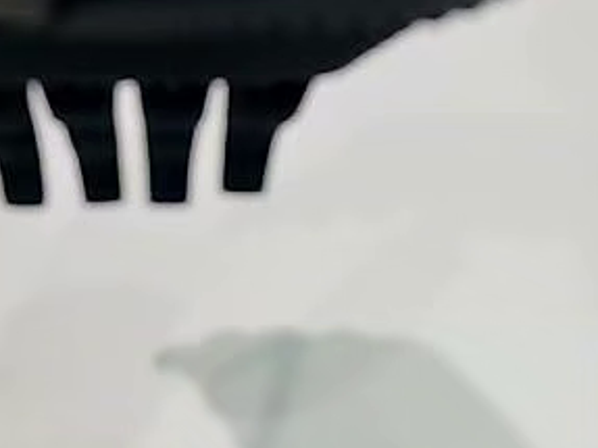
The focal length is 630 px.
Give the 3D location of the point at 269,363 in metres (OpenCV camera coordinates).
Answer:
(-0.015, 0.066, 0.300)

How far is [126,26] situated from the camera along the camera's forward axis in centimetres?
6.4

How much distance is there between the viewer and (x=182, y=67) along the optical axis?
7.6cm

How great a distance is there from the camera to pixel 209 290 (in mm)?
336

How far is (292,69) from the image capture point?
81 mm

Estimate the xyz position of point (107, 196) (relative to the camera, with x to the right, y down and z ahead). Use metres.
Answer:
(-0.040, -0.006, 0.126)

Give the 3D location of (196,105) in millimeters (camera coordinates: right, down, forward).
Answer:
(-17, -20, 104)

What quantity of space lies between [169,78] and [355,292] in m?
0.241

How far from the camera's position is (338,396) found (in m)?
0.282

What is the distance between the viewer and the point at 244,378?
30.0 cm

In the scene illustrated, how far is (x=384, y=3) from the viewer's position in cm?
6.6

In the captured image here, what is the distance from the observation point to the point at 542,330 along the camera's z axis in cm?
28.1

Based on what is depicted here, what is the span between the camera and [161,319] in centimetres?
33.4
